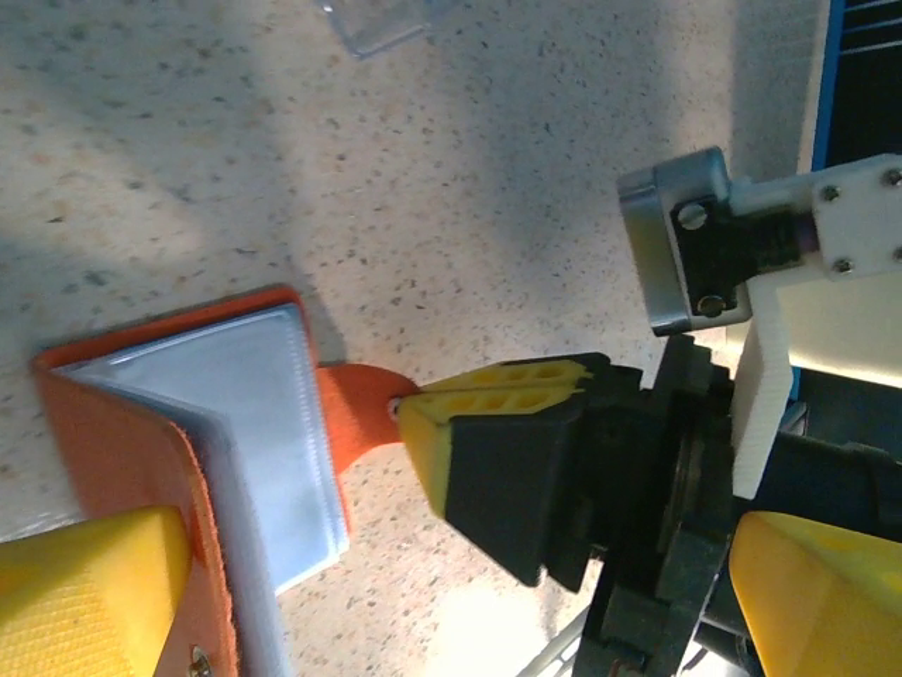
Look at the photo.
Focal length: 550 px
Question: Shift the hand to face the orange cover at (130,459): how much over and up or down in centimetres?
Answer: It needs 6 cm to the left and 0 cm up.

